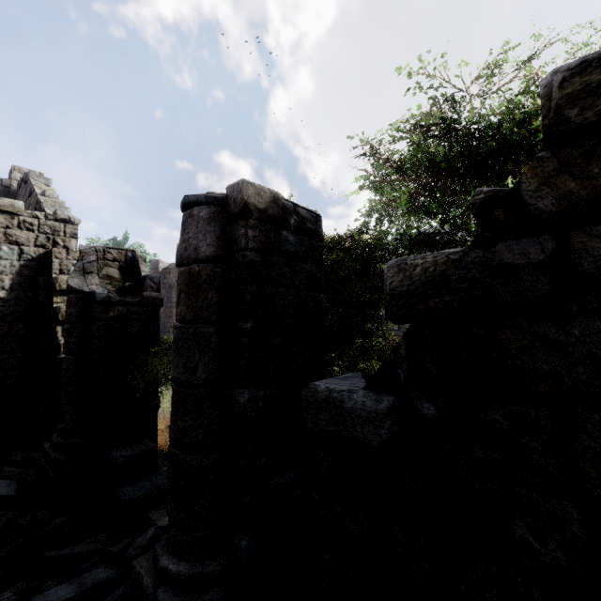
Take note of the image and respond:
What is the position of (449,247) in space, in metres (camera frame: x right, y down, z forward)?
(2.25, -0.80, 4.55)

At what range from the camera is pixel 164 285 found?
2941 centimetres

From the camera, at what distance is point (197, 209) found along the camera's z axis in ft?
10.2

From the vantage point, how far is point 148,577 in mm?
2848

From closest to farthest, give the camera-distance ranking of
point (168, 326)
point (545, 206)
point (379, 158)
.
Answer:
1. point (545, 206)
2. point (379, 158)
3. point (168, 326)

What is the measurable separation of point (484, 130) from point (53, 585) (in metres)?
6.79

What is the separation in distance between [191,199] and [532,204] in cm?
289

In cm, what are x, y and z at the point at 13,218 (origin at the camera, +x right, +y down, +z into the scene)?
(-884, -253, 926)

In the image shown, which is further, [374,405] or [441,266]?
[374,405]

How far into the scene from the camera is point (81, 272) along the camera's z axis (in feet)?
21.3

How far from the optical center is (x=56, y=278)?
9148 mm

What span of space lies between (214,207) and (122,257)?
540cm

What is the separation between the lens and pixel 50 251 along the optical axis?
9734mm

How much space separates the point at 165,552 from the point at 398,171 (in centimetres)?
542

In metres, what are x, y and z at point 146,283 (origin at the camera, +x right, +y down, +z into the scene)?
(-3.51, -0.40, 6.87)

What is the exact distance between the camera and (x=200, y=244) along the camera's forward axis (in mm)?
3070

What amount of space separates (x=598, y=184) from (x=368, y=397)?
5.89 feet

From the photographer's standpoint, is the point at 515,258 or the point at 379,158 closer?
the point at 515,258

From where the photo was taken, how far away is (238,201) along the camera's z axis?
3.00 m

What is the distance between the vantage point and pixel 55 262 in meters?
9.51

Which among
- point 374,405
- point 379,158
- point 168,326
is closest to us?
point 374,405

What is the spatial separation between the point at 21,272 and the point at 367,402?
461 inches
